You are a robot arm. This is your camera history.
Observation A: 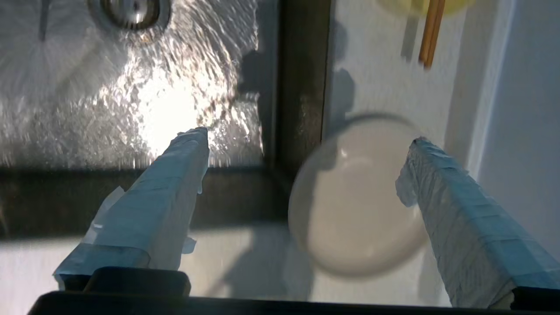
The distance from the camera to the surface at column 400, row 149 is 0.340 metres.
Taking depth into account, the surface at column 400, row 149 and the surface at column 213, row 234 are 0.248 metres apart.
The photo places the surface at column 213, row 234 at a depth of 0.336 metres.
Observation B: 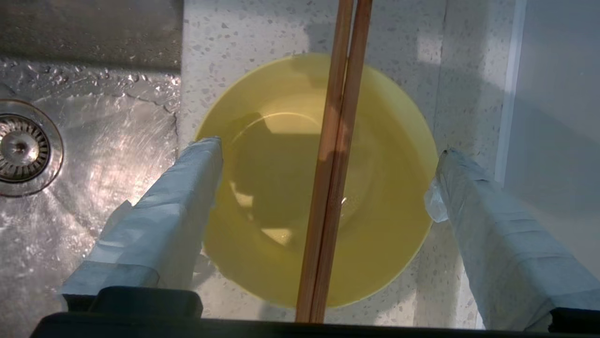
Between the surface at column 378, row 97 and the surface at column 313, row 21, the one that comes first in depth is the surface at column 378, row 97.
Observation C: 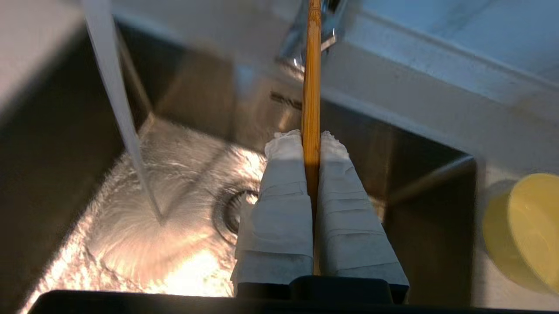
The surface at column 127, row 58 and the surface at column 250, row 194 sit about 0.286 metres from each other.
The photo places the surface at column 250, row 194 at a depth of 0.501 metres.
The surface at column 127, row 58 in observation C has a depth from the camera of 0.407 metres.
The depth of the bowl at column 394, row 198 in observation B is 0.175 metres.
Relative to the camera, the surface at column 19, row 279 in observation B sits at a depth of 0.380 metres.
